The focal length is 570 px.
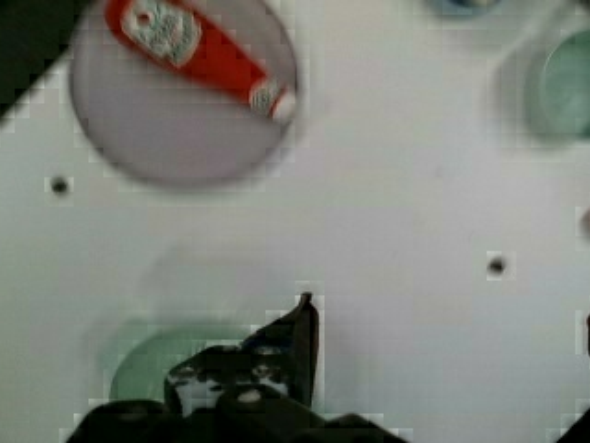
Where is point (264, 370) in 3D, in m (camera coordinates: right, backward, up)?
(-0.006, -0.115, -0.030)

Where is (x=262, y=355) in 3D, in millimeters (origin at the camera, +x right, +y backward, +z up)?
(-7, -122, -28)

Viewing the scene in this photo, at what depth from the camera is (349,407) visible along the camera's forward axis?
63.6 centimetres

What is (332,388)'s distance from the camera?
2.093 ft

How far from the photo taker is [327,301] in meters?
0.637

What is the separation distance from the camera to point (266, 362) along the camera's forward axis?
118 mm

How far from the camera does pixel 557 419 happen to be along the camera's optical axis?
617mm

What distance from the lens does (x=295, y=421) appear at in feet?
0.305

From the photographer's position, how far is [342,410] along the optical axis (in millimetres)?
637

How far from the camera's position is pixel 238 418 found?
9.8 centimetres

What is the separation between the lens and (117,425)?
0.096m
